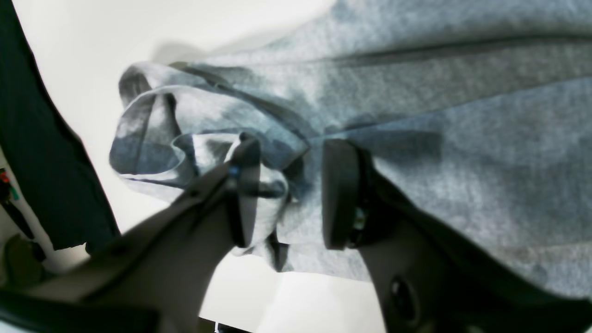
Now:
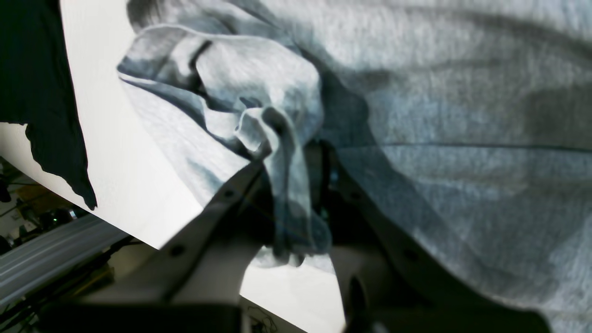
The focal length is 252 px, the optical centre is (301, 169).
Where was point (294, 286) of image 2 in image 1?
[271, 303]
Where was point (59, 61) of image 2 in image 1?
[97, 190]
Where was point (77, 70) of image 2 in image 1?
[108, 193]
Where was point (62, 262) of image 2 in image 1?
out of view
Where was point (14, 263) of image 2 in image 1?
out of view
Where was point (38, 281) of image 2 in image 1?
out of view
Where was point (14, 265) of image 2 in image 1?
out of view
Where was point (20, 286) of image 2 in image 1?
out of view
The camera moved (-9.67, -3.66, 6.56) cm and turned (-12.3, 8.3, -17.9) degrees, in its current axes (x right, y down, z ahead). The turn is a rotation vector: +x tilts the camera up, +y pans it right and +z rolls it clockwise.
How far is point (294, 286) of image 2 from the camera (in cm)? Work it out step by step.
Match in image 1: (271, 303)
Lens distortion: small
Without the rotation = (271, 303) rotated by (12.3, -8.3, 17.9) degrees = (207, 224)
Shift in x = 207 - 294 = -87 px
Pixels from centre = 207 - 301 = -94 px
Depth = (focal length · move right - pixels from centre · move ahead) / shift = (252 · (-9.67) - (-94) · 6.56) / (-87) = (-2436.84 - (-616.64)) / (-87) = -1820.2 / (-87) = 20.9 cm
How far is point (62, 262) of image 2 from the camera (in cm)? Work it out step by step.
Match in image 1: out of view, so can't triangulate
Estimated depth ≈ 46.0 cm
